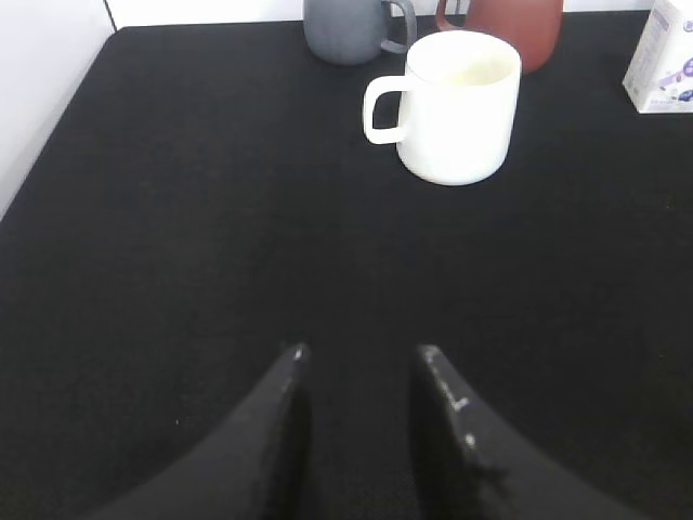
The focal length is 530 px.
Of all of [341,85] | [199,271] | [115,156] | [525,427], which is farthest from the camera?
[341,85]

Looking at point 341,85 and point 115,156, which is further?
point 341,85

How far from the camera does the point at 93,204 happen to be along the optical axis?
0.413 metres

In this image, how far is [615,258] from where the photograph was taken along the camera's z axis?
36.7cm

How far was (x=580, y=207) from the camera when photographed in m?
0.400

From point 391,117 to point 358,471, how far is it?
314 millimetres

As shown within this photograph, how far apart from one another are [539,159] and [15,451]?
40.9 cm

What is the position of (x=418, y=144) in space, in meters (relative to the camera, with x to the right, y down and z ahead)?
(0.054, -0.074, 0.403)

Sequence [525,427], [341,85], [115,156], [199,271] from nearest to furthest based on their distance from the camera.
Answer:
1. [525,427]
2. [199,271]
3. [115,156]
4. [341,85]

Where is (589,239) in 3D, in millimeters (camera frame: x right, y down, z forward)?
(171, -1, 378)

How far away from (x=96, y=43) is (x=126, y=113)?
0.495 ft

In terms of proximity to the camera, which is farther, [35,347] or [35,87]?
[35,87]

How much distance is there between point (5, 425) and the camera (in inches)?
11.63

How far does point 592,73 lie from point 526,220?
0.753ft

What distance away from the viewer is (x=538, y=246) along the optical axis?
1.232 ft

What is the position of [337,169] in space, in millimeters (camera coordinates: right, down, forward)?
(-8, -59, 435)

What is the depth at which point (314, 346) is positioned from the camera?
324 mm

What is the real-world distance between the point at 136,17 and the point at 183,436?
49.7 centimetres

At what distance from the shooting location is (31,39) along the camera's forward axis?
50.4 cm

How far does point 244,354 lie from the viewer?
12.64 inches

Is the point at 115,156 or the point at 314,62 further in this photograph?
the point at 314,62

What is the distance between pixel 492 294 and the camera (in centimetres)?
34.8

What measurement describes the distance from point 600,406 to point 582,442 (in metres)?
0.025
